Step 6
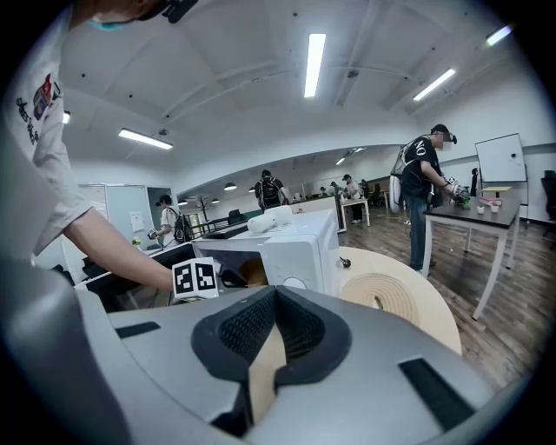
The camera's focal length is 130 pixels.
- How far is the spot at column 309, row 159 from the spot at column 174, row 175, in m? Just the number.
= 4.7
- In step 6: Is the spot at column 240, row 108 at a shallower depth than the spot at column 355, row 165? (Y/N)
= Y
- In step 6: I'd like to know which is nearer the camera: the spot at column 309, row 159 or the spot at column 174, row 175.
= spot at column 174, row 175
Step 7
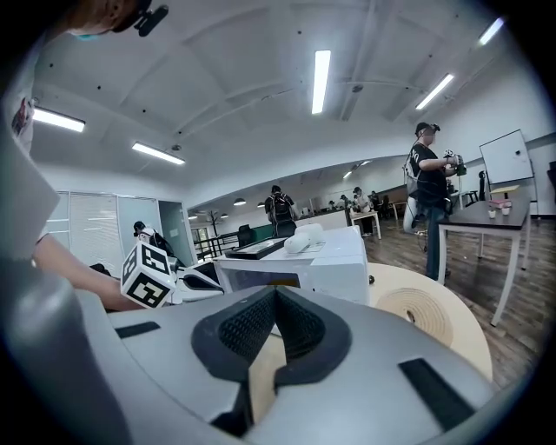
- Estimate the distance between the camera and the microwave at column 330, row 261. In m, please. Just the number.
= 0.2
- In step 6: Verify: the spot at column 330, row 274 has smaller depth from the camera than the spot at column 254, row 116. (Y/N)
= Y
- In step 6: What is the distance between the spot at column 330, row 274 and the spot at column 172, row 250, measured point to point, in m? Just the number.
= 0.5
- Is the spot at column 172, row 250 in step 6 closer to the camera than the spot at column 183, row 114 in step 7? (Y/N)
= Y
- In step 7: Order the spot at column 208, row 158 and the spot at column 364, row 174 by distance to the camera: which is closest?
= spot at column 208, row 158
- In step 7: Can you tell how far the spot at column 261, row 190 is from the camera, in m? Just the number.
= 4.6
